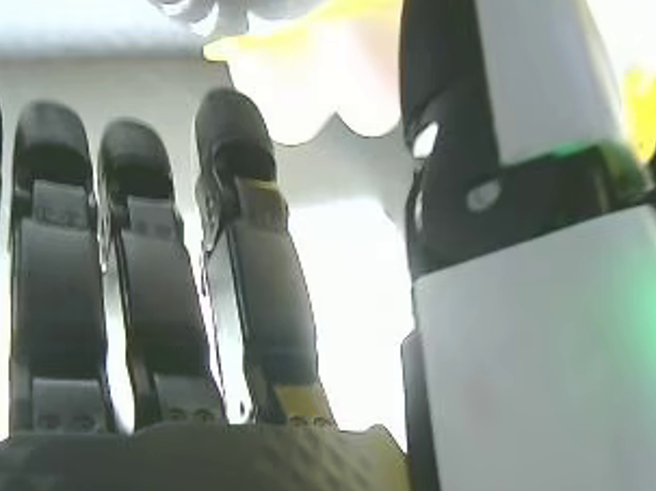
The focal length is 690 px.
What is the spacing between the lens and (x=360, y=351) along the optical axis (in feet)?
1.562

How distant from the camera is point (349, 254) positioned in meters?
0.480

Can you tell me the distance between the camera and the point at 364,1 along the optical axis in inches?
8.21

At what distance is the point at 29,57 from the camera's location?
376 millimetres

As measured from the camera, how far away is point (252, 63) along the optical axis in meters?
0.250

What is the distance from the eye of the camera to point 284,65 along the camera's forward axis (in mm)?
246

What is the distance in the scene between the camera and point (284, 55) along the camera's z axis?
24.5cm

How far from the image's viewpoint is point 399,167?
1.687 feet
